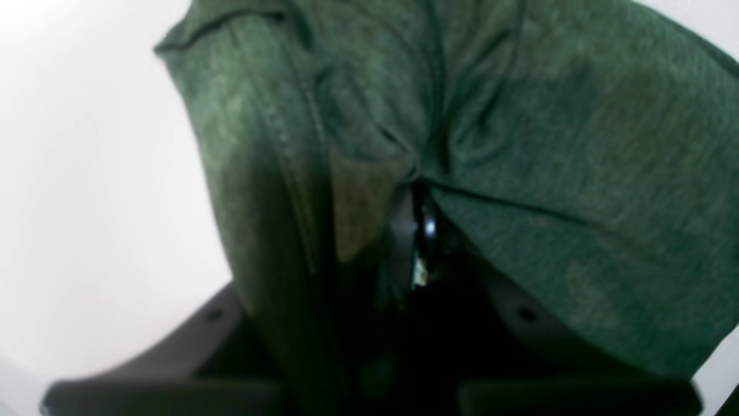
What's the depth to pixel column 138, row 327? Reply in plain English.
The depth is 17.0 cm.
